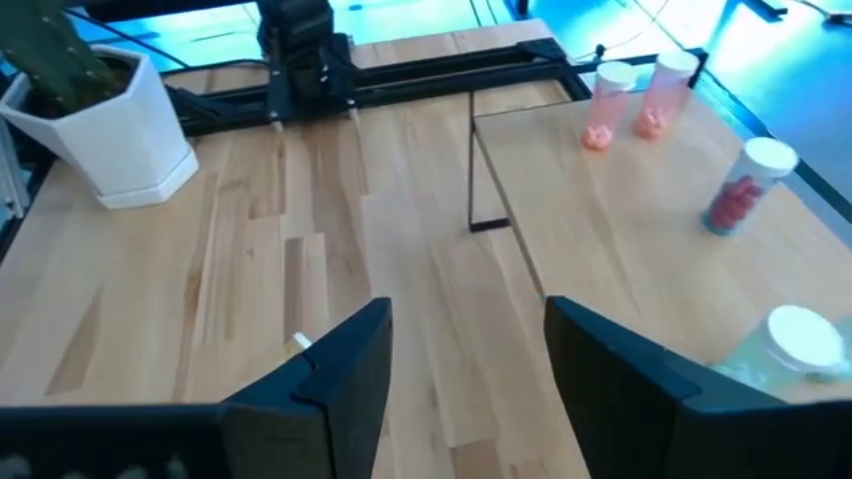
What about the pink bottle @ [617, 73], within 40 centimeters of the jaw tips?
yes

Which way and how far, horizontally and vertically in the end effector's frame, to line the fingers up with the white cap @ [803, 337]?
right: 13.8 centimeters, then down: 4.2 centimeters

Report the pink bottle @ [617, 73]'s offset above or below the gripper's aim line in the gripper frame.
up: 5.9 centimeters

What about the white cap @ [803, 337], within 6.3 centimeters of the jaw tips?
no

